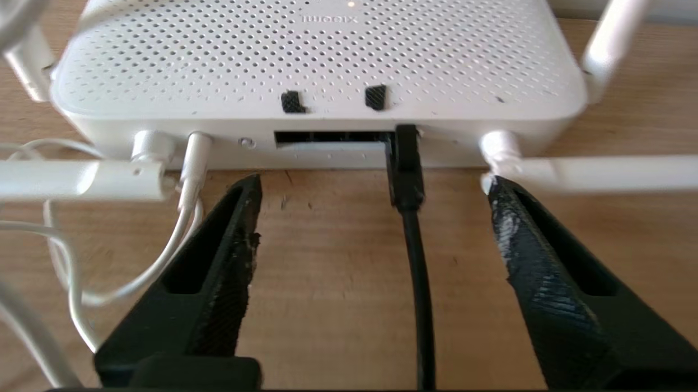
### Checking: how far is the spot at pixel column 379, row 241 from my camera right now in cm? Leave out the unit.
14.9

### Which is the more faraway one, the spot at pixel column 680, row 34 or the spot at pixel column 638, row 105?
spot at pixel column 680, row 34

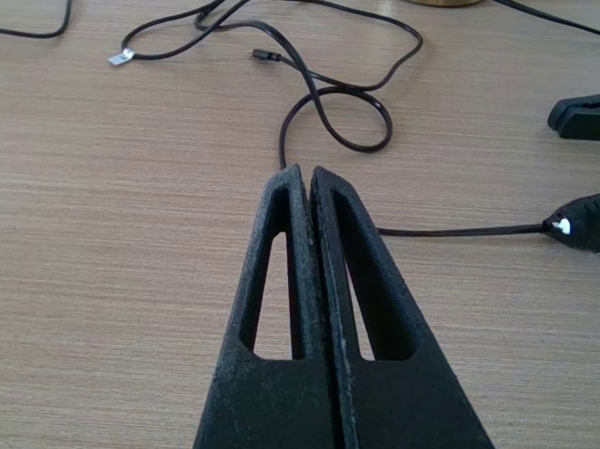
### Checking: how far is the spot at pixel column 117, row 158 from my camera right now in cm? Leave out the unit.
33.8

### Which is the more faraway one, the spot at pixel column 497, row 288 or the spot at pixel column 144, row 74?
spot at pixel column 144, row 74

